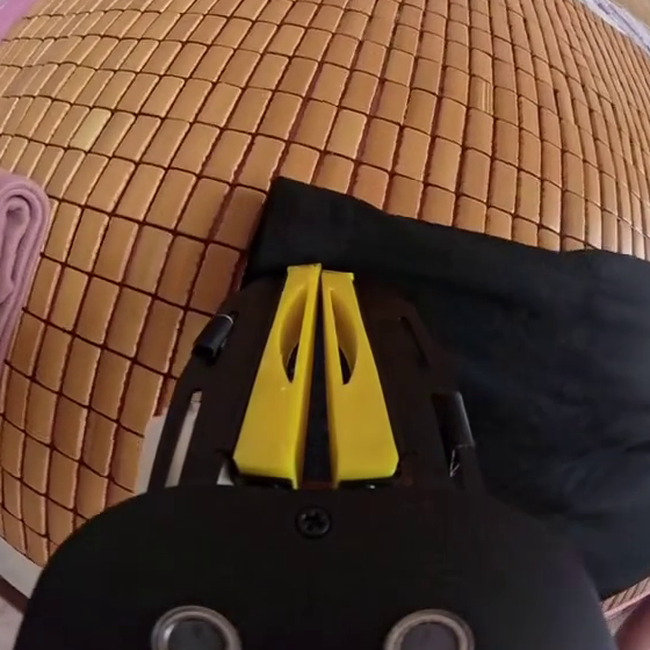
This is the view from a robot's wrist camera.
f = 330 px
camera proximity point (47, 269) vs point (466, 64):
Point (47, 269)
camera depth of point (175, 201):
0.18 meters
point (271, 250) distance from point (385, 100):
0.14 meters
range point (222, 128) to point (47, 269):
0.15 meters
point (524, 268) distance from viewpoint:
0.19 meters
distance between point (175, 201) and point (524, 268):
0.23 meters
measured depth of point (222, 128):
0.19 meters
